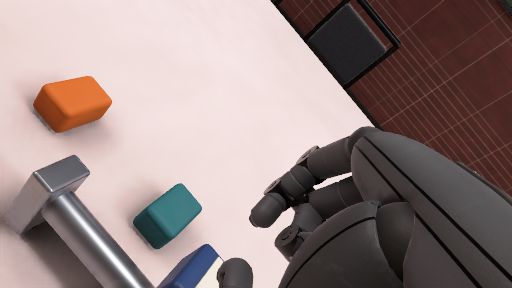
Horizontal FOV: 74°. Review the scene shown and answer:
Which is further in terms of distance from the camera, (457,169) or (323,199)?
(323,199)

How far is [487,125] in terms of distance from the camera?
148.30 inches

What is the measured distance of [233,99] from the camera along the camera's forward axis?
62.6 cm

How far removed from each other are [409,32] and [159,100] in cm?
392.3

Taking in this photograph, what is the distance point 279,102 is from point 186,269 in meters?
0.584

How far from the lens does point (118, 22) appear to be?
0.513 m

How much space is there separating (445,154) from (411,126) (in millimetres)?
510

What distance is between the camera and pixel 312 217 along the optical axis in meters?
0.142

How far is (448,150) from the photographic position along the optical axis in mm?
4001

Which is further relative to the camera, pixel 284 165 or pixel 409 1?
pixel 409 1

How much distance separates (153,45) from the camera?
1.783 ft

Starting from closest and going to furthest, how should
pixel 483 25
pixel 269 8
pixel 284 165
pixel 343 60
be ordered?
pixel 284 165
pixel 269 8
pixel 343 60
pixel 483 25

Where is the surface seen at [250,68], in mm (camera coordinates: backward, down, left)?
(-761, -169, 12)

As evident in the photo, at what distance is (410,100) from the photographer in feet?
13.037

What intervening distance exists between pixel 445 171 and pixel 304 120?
73.5 cm

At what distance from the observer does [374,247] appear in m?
0.074

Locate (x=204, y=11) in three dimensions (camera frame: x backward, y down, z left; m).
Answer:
(-0.764, -0.297, 0.115)

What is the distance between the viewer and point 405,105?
4.012 m

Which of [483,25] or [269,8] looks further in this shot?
[483,25]

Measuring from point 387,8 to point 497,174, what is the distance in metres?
2.262

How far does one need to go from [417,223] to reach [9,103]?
1.205 feet

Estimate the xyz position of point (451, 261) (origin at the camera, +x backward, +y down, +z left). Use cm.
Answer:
(-6.1, 2.1, -3.5)

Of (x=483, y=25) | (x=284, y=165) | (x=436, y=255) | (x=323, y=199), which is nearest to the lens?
(x=436, y=255)
